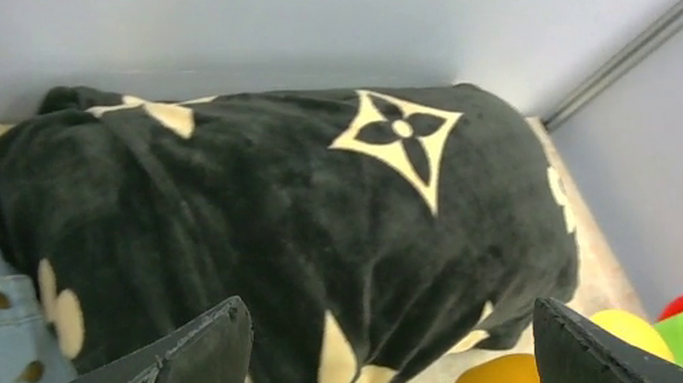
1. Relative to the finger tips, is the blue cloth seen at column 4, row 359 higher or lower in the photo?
lower
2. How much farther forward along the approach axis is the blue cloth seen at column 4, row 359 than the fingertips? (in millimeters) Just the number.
99
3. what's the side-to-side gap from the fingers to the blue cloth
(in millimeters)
left: 283
